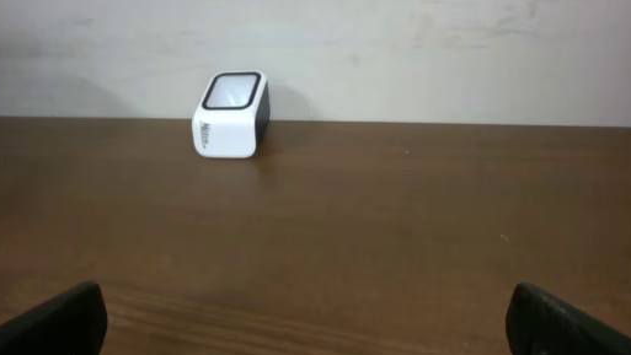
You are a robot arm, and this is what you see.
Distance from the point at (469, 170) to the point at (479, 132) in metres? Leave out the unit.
0.115

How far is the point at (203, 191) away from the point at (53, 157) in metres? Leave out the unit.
0.292

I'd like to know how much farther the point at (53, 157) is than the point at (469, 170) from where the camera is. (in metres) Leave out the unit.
0.107

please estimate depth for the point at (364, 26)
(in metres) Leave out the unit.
0.558

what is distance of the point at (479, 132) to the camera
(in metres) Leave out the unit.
0.574

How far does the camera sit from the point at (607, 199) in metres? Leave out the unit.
0.419

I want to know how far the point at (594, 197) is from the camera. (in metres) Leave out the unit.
0.425

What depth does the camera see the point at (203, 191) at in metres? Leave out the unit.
0.482

